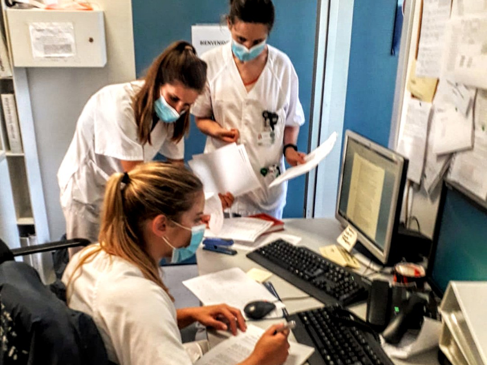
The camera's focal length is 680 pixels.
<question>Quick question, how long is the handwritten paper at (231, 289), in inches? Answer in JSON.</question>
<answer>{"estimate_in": 10.9}</answer>
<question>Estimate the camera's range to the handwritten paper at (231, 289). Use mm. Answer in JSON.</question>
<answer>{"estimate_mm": 1793}</answer>
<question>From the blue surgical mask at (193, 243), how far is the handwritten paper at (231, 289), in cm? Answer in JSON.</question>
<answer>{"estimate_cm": 17.7}</answer>
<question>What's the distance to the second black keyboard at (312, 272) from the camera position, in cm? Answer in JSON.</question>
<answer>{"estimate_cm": 185.4}</answer>
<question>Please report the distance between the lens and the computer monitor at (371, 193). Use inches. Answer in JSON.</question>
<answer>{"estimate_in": 75.2}</answer>
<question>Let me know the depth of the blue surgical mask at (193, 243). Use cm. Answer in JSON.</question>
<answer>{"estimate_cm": 172.0}</answer>
